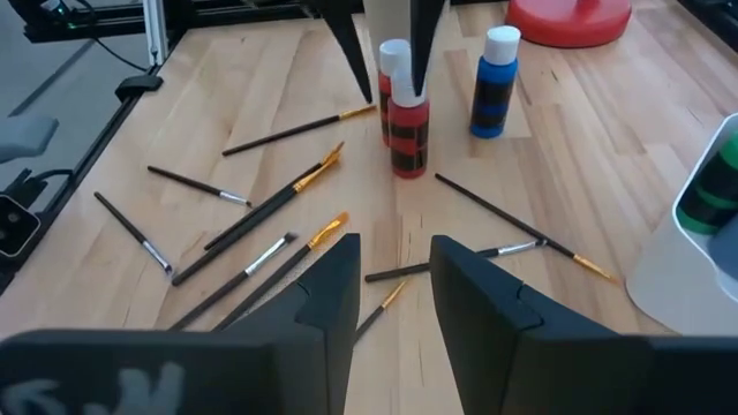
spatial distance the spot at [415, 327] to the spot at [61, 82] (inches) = 104.7
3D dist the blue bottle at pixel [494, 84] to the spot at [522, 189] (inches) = 3.8
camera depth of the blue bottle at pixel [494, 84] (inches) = 12.9
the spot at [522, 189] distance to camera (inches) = 12.9
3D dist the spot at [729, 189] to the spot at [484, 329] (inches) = 11.1
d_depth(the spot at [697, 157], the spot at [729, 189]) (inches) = 3.3
